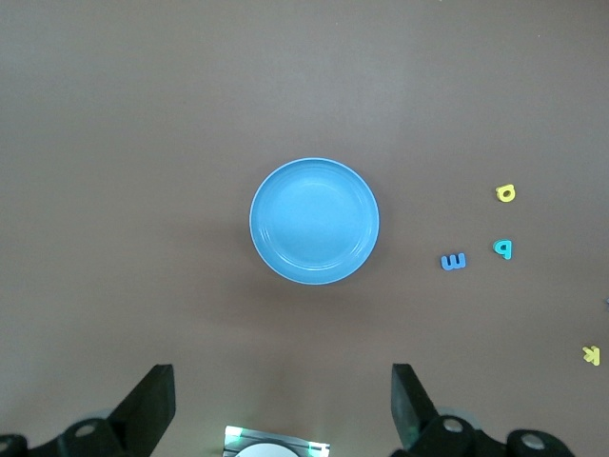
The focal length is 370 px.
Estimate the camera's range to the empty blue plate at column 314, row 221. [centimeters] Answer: Relative to the camera, the empty blue plate at column 314, row 221 sits at a depth of 58.4 centimeters.
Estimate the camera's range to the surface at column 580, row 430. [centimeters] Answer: Relative to the camera, the surface at column 580, row 430 sits at a depth of 64.8 centimeters.
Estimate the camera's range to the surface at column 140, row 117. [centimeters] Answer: Relative to the camera, the surface at column 140, row 117 sits at a depth of 56.9 centimeters.
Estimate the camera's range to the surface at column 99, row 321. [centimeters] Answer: Relative to the camera, the surface at column 99, row 321 sits at a depth of 64.8 centimeters.
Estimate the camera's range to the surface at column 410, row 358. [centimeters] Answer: Relative to the camera, the surface at column 410, row 358 sits at a depth of 63.4 centimeters.
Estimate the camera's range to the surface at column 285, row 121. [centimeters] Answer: Relative to the camera, the surface at column 285, row 121 sits at a depth of 56.0 centimeters.
